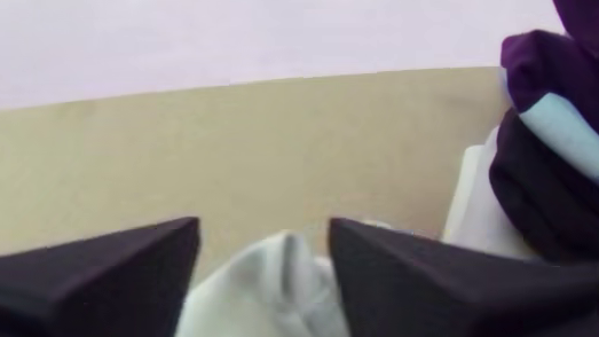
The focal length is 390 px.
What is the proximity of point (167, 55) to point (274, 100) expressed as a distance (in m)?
0.188

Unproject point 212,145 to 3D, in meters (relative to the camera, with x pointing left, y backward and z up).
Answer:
(0.059, -0.264, 0.016)

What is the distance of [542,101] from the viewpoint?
0.363 ft

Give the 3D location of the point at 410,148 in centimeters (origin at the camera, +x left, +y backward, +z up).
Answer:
(-7.4, -25.5, 1.2)

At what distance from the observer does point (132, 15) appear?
1.190 feet

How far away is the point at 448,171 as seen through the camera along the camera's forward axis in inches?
9.55

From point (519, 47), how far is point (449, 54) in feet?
1.130

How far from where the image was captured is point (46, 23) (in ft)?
1.159

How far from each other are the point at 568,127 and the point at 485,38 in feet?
1.173

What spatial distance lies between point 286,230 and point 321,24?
252mm

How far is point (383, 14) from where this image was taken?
38.4cm

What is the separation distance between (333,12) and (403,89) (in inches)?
5.59

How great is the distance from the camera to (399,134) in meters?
0.263

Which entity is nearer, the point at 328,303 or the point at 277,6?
the point at 328,303

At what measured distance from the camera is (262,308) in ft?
0.629

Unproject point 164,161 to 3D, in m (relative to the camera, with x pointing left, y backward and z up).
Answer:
(0.091, -0.256, 0.004)

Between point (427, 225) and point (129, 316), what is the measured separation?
0.190 meters

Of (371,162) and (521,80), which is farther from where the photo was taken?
(371,162)

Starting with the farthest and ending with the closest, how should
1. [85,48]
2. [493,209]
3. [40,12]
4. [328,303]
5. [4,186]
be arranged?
1. [85,48]
2. [40,12]
3. [4,186]
4. [328,303]
5. [493,209]

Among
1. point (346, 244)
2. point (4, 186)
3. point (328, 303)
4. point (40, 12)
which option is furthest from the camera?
point (40, 12)

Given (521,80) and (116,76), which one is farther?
(116,76)

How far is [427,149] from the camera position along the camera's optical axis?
9.99 inches

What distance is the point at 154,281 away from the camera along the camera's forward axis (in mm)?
73
